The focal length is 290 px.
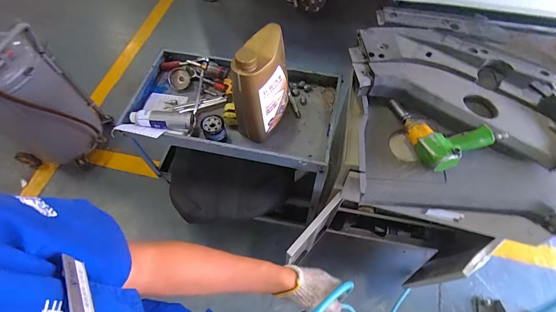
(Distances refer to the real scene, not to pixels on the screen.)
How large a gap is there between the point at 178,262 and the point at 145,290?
0.169 ft

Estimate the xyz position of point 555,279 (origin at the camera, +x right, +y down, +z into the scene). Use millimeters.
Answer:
(1320, 590, 1400)

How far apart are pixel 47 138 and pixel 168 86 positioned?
2.672 ft

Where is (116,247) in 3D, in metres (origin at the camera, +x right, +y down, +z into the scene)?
(-0.184, 0.105, 0.335)

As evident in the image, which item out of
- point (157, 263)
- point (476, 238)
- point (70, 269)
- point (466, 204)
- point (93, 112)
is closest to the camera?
point (70, 269)

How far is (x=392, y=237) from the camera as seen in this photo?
139.6cm

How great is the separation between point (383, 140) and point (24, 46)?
1477 mm

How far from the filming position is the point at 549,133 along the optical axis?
798mm

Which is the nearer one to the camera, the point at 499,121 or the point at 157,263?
the point at 157,263

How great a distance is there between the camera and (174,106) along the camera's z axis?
101.6 cm

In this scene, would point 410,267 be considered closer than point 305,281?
No

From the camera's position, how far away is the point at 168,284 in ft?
1.345

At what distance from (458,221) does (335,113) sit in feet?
1.620

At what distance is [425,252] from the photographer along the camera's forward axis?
143.0 cm

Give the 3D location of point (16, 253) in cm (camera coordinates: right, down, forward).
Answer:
(-19.4, 7.3, 21.8)

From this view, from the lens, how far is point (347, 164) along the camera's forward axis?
0.827 metres

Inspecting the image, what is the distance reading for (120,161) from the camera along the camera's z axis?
1.722 metres

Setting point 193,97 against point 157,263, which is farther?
point 193,97

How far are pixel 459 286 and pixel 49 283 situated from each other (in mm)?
1654

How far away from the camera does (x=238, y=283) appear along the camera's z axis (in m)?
0.461

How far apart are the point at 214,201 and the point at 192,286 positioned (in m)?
0.636

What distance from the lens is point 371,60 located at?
0.878m

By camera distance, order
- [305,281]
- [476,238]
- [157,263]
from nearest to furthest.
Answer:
[157,263] < [305,281] < [476,238]
